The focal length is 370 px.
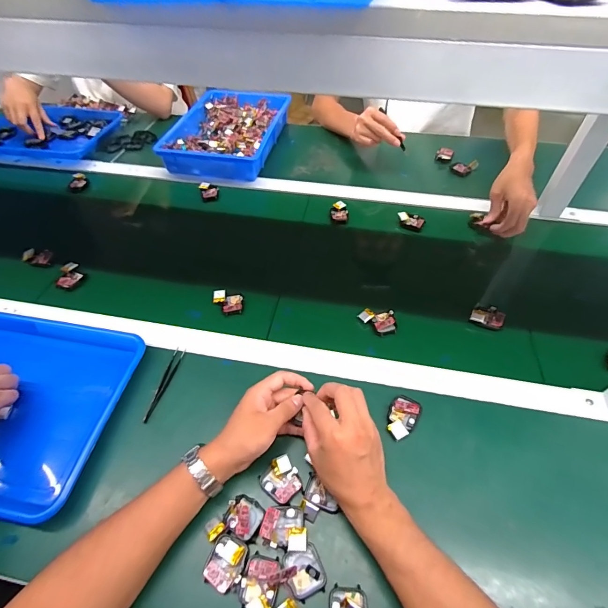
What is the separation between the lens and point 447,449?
1.507 feet

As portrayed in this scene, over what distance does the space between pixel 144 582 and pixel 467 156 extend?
3.140ft

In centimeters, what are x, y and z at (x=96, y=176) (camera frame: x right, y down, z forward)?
(-48.2, -29.6, 84.8)

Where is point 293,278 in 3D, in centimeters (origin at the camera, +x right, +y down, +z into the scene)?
(-3.6, -9.2, 132.2)

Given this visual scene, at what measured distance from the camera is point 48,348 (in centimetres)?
54.5

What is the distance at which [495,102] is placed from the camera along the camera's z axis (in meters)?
0.26

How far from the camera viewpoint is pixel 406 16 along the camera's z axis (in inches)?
9.24

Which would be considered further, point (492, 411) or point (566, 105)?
point (492, 411)

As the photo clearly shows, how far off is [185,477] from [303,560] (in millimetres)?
153

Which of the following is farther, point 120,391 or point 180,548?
point 120,391

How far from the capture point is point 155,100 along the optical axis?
965 millimetres

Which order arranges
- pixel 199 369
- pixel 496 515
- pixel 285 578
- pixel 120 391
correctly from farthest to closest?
pixel 199 369 > pixel 120 391 > pixel 496 515 > pixel 285 578

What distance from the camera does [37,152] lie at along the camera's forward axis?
0.88 m

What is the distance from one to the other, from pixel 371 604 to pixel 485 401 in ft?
0.92

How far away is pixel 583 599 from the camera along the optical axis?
367 millimetres

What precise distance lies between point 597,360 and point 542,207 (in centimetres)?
34.7

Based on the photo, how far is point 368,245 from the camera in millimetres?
1188

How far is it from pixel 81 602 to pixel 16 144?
3.380 ft

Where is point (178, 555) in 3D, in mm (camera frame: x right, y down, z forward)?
(-133, 265, 386)

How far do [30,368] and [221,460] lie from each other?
1.135 ft

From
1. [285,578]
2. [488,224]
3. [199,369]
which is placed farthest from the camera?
[488,224]

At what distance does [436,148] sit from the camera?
0.89 metres

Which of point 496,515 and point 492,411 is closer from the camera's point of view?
point 496,515
